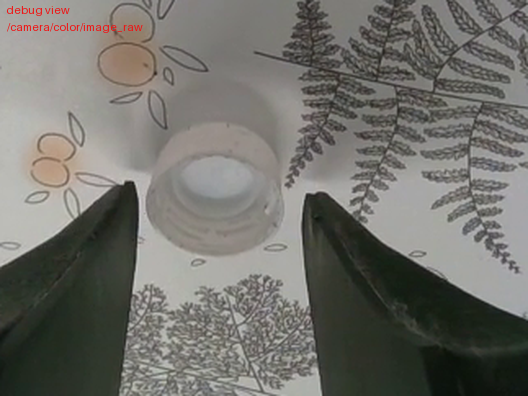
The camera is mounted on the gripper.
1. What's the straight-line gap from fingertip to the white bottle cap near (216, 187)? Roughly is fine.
3mm
